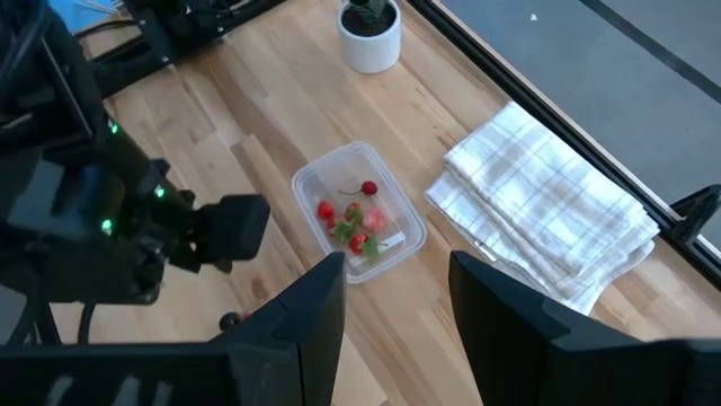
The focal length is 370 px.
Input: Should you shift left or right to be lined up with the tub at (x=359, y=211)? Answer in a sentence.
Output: In the photo, the tub at (x=359, y=211) is found to the left of the gripper.
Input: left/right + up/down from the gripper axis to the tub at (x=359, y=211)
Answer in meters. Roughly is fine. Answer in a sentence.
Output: In the tool frame, pointing the fingers straight at the tub at (x=359, y=211) calls for a shift of 0.02m left and 0.13m down.
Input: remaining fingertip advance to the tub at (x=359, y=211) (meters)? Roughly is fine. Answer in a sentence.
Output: For the fingertips to be even with the tub at (x=359, y=211), the arm must advance 0.38m.
